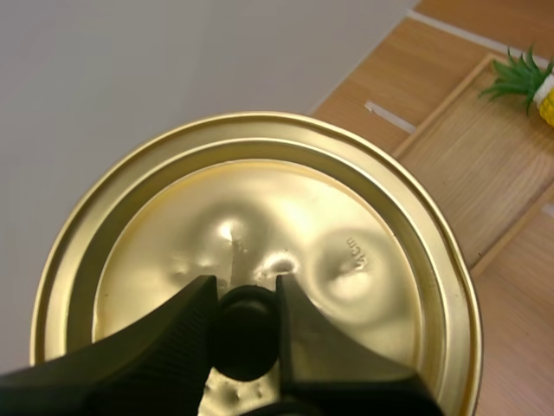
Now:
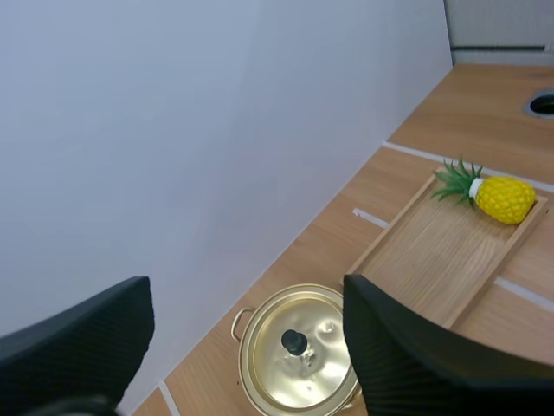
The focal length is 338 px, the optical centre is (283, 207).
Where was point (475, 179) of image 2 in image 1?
[548, 77]
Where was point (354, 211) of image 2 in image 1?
[367, 104]
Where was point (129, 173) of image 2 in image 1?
[46, 26]
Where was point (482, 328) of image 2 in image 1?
[521, 262]
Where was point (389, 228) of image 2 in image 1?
[417, 133]
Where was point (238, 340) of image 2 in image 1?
hidden
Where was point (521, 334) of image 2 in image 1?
out of view
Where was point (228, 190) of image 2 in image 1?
[212, 67]
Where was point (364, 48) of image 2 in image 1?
out of view
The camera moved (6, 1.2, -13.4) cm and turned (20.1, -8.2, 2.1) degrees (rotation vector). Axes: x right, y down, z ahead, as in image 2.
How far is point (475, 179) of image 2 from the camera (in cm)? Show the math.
Same point in image 1: (548, 77)
Lens distortion: small
With the camera's turn undone = (548, 77) rotated by (-20.1, 8.2, -2.1) degrees = (607, 183)
Parallax in x = 607 - 475 = 132 px
Pixels from centre = 607 - 283 = 324 px
Depth = (focal length × move right - pixels from centre × move ahead) / parallax = (338 × 6 - 324 × (-13.4)) / 132 = (2028 - (-4341.6)) / 132 = 6369.6 / 132 = 48.3 cm
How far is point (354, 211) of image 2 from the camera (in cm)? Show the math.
Same point in image 1: (367, 104)
Lens distortion: small
With the camera's turn undone = (367, 104) rotated by (-20.1, 8.2, -2.1) degrees = (414, 220)
Parallax in x = 414 - 354 = 60 px
Pixels from centre = 414 - 283 = 131 px
Depth = (focal length × move right - pixels from centre × move ahead) / parallax = (338 × 6 - 131 × (-13.4)) / 60 = (2028 - (-1755.4)) / 60 = 3783.4 / 60 = 63.1 cm
